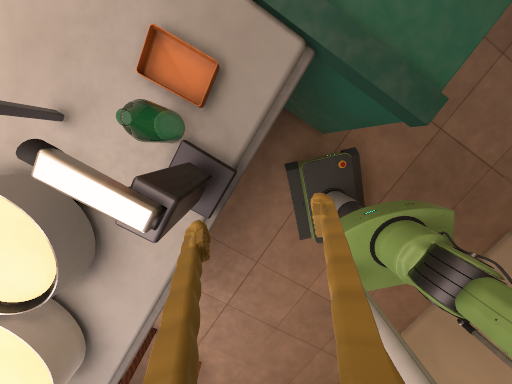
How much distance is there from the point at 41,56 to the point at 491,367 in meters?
2.826

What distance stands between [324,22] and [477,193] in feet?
6.327

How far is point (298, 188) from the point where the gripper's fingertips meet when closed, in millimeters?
1158

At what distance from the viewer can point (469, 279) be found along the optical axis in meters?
0.406

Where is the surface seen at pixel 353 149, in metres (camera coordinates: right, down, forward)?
(0.671, -0.292, 1.254)

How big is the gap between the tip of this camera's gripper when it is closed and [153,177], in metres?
0.236

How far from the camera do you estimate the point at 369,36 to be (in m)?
0.459

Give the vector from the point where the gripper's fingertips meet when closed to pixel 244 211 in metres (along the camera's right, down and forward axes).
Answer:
(-0.097, 0.135, 1.322)

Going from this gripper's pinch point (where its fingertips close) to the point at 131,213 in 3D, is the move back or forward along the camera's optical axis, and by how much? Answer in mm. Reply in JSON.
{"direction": "forward", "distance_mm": 102}

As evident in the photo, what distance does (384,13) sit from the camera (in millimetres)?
479

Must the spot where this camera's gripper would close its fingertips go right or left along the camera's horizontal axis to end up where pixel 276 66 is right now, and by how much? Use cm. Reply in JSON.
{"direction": "right", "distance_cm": 5.2}

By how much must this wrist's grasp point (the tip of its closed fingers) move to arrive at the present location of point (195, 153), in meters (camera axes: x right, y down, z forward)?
(-0.175, -0.134, 0.347)

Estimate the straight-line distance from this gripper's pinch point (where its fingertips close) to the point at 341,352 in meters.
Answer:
0.125

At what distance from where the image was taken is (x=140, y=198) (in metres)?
0.278

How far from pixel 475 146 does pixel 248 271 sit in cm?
202.2

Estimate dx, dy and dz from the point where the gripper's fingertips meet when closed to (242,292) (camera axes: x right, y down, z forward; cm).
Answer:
(-12.9, 91.1, 152.6)

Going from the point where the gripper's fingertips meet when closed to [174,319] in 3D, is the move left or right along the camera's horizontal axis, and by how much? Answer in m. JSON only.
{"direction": "left", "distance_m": 0.036}

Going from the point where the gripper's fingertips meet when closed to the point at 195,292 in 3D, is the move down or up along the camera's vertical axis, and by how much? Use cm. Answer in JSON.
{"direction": "down", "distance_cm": 2.7}

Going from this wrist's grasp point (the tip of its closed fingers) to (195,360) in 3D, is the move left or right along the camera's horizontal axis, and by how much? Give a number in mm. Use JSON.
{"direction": "left", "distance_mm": 24}

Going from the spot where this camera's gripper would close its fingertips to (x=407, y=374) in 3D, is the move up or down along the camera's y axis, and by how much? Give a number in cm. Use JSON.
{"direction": "down", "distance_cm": 32.3}
